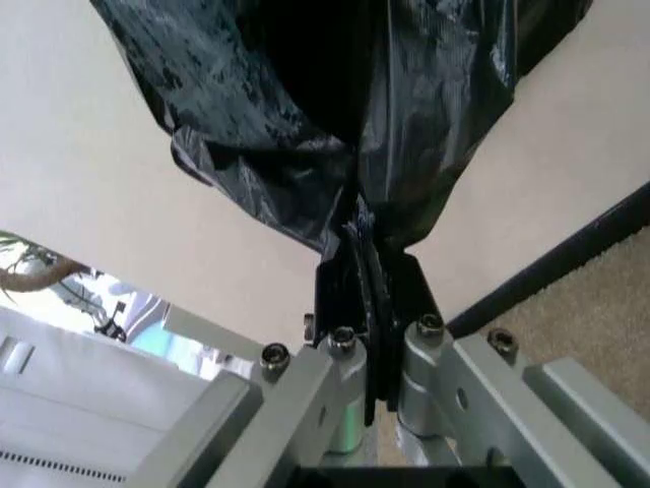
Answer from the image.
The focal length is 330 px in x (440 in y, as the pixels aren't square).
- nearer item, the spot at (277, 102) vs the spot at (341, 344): the spot at (341, 344)
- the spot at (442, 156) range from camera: 4.7 in
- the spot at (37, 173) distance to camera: 17.8 in
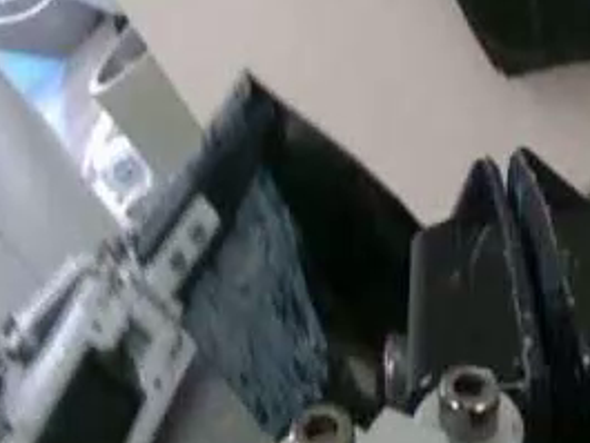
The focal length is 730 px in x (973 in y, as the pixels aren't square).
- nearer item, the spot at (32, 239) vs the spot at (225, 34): the spot at (225, 34)
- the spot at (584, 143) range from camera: 23.7 in
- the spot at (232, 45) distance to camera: 30.3 in
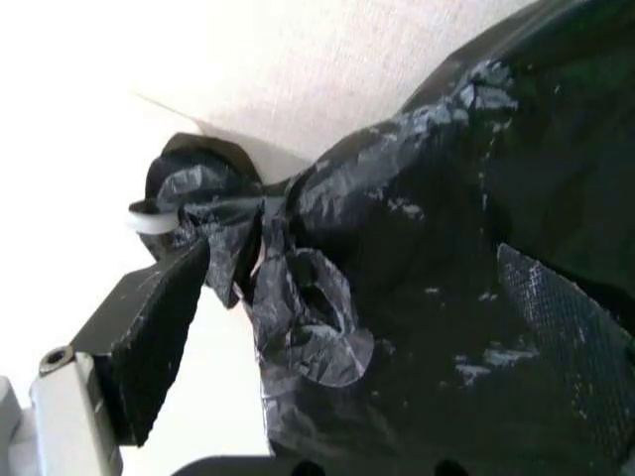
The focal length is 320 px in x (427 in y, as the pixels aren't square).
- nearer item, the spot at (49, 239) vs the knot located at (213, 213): the knot located at (213, 213)
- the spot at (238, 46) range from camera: 5.6 in
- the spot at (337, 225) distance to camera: 4.6 in
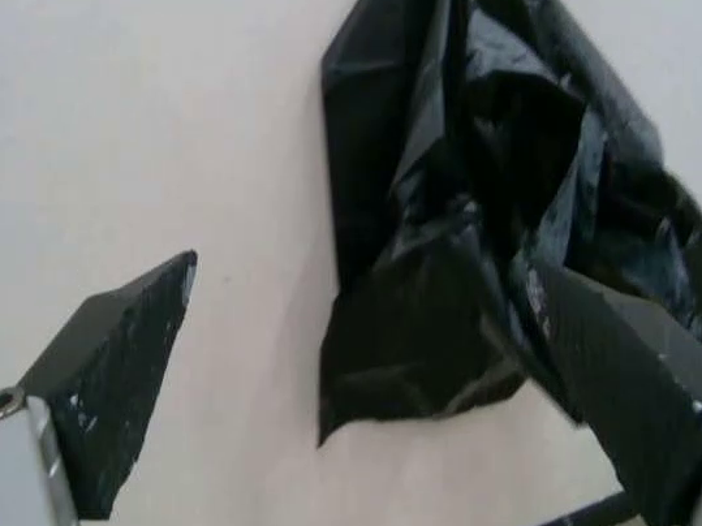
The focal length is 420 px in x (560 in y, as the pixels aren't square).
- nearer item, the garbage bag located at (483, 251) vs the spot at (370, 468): the garbage bag located at (483, 251)
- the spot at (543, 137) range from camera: 13.9 in
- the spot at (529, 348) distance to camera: 13.4 in
